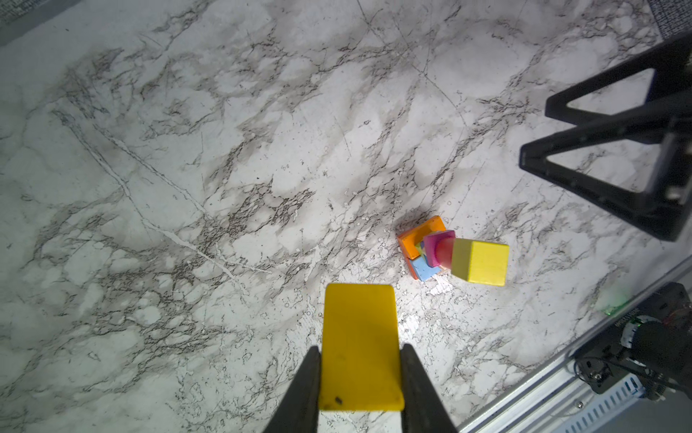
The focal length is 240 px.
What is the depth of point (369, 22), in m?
0.318
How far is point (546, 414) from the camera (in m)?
0.370
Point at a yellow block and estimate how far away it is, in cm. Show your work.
Location: (361, 363)
Endpoints: (322, 346), (399, 347)
Size in pixels = √((399 - 322)² + (347 - 346)²) = 77 px
Real size ≈ 2.8 cm
Depth = focal length · real size / size in pixels = 240 · 2.8 / 77 = 8.7 cm
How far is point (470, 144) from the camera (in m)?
0.340
